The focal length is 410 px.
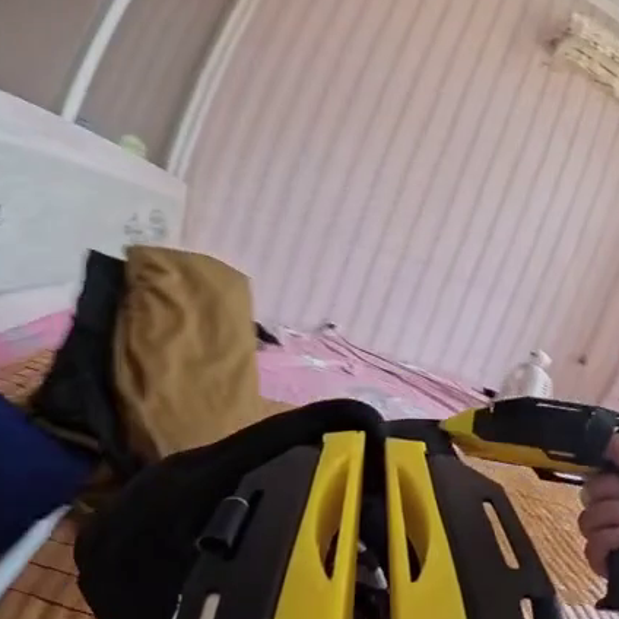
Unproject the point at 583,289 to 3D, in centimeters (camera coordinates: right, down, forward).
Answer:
(148.2, -19.3, 197.8)

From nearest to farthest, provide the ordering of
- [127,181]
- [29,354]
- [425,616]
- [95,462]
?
[425,616] → [95,462] → [29,354] → [127,181]

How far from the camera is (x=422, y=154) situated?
201.6cm

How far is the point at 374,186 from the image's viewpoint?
6.690 ft

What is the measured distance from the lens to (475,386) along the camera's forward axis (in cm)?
187.6

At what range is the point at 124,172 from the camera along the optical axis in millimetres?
1408

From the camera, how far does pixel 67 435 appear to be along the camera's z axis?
0.427 m

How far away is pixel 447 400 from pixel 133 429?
1.219 metres

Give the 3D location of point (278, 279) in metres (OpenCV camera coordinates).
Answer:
(-0.157, -0.151, 2.089)

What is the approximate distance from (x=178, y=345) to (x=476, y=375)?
1.858 m

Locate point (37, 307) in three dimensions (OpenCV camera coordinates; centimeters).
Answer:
(-75.5, -5.3, 104.2)

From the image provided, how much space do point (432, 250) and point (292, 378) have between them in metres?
1.199

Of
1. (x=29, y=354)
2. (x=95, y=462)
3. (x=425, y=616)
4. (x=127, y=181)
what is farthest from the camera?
(x=127, y=181)

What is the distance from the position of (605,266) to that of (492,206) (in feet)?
2.450

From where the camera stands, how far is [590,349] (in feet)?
6.538

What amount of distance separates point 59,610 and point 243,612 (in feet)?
1.197

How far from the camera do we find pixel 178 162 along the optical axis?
203.5 centimetres

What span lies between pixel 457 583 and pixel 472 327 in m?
2.129

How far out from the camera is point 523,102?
1.955 meters

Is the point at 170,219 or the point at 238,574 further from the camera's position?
the point at 170,219

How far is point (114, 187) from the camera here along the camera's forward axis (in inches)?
53.83

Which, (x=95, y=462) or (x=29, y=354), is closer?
(x=95, y=462)

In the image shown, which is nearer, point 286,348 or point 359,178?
point 286,348
